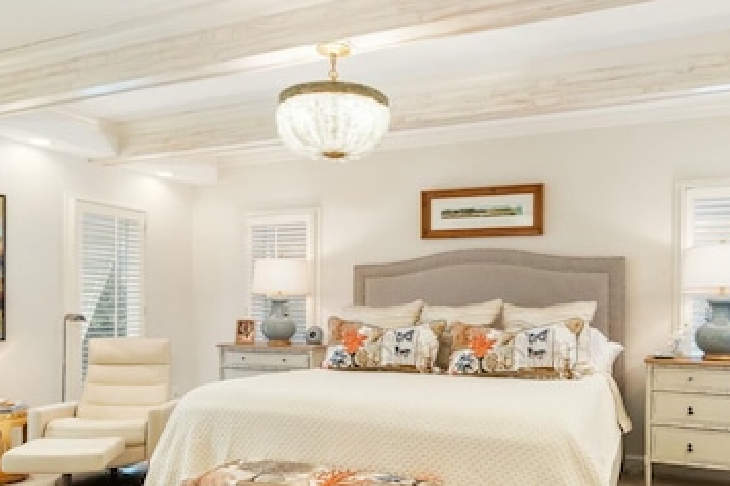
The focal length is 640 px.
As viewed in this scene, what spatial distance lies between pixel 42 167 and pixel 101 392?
6.01 ft

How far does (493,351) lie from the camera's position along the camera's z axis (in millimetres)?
3725

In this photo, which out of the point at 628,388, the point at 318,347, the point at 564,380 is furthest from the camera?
the point at 318,347

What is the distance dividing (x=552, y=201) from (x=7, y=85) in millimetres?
3623

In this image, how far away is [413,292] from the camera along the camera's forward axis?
4955 mm

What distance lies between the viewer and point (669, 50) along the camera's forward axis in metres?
3.47

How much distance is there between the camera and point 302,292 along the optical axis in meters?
5.33

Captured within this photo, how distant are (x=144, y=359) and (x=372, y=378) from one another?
5.74 ft

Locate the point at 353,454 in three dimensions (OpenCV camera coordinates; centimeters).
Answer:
(-5, 94, 275)

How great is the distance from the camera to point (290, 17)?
304 centimetres

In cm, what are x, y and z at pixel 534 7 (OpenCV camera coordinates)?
(67, -91, 254)

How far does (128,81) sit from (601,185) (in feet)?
10.4

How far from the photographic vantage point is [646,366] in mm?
3876

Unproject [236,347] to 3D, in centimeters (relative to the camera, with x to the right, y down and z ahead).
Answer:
(-105, 88, 527)

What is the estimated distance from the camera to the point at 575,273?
176 inches

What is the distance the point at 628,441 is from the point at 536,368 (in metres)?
1.33

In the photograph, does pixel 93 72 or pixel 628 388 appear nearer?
pixel 93 72

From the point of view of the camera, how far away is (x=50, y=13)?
3.37m

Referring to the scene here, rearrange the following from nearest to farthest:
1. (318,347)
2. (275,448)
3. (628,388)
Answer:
(275,448)
(628,388)
(318,347)

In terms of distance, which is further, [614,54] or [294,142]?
[614,54]

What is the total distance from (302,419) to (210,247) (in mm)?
3649

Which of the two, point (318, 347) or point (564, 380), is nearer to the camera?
point (564, 380)

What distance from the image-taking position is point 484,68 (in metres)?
3.95
